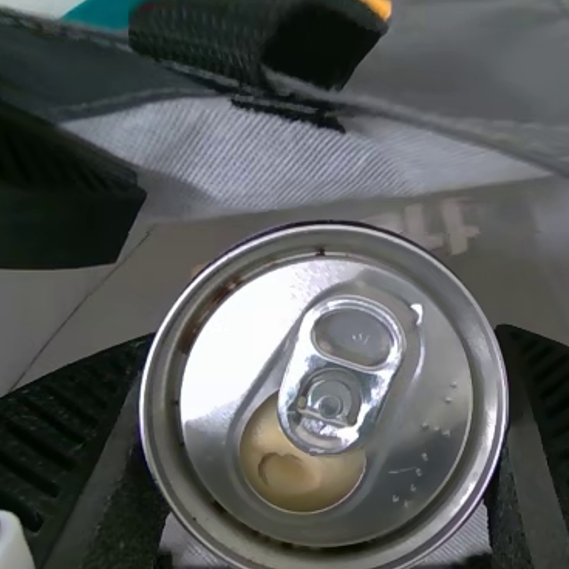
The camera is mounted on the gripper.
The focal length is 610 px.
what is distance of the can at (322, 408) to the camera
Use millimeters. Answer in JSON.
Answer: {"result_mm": 89}
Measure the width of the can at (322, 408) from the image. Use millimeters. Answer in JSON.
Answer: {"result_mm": 55}
